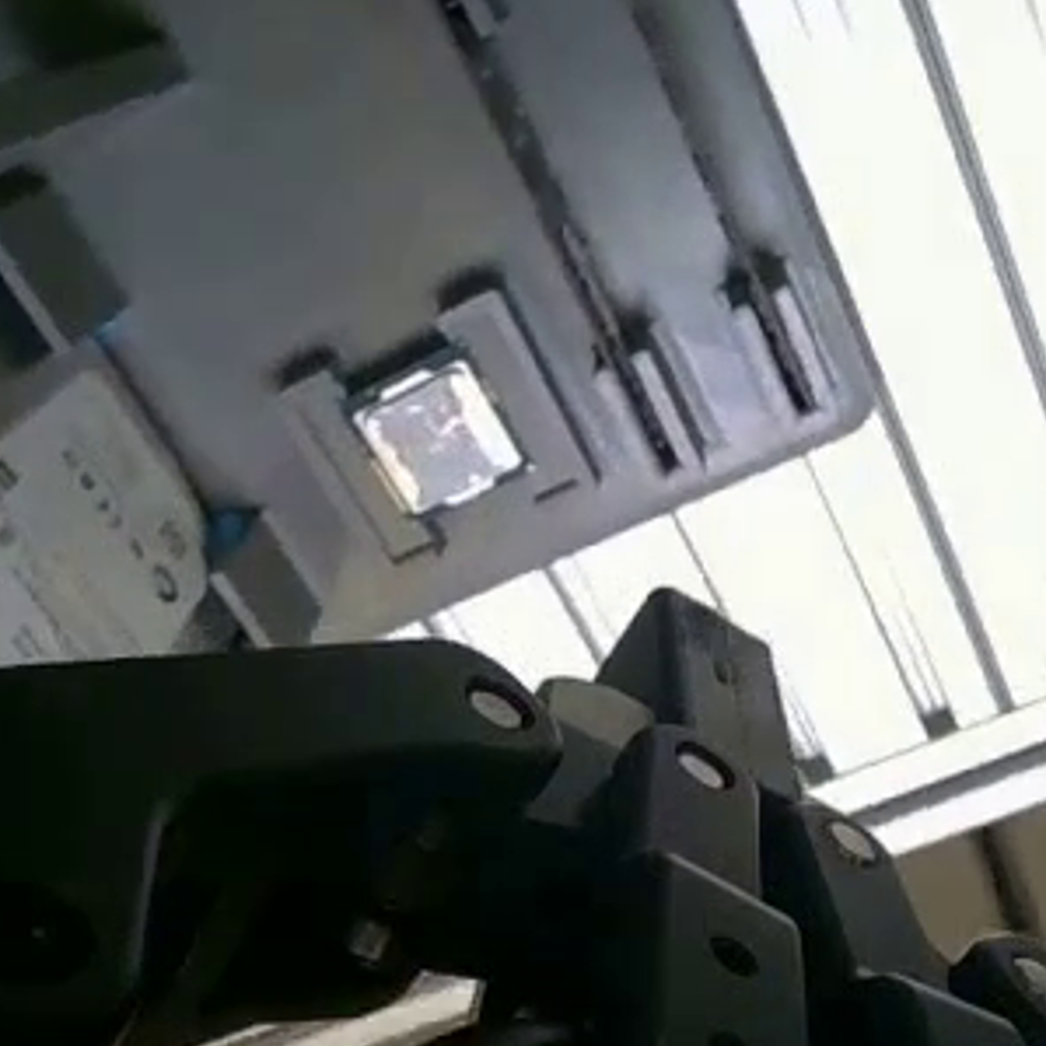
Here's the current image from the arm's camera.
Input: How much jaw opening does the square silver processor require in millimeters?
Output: 35 millimeters
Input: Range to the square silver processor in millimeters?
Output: 347 millimeters
